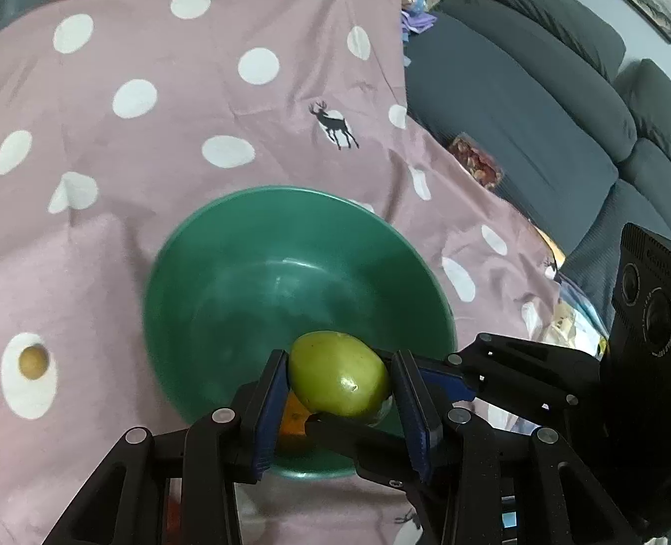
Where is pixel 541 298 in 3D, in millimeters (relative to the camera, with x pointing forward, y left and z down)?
(454, -367, 45)

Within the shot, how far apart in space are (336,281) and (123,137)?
331 millimetres

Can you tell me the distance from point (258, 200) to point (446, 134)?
0.498 m

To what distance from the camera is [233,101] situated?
0.391 meters

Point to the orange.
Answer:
[293,424]

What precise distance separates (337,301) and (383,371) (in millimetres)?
169

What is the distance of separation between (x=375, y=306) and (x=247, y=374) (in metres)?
0.131

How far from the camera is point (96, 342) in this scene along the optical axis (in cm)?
17.4

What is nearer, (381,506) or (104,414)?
(104,414)

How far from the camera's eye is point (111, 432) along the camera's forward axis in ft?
0.492

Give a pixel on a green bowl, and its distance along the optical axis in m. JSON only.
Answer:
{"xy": [226, 238], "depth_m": 0.231}

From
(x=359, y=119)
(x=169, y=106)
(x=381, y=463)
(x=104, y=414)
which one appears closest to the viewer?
(x=381, y=463)

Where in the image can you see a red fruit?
[173, 533]

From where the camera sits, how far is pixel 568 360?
119mm

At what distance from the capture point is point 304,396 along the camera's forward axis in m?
0.107

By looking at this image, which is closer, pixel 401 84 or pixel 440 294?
pixel 440 294

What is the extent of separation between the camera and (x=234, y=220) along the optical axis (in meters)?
0.226

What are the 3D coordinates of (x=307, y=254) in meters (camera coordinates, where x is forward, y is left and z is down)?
(0.281, 0.026, -0.016)

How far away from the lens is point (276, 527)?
13.7 centimetres

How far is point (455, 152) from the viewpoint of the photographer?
21.56 inches
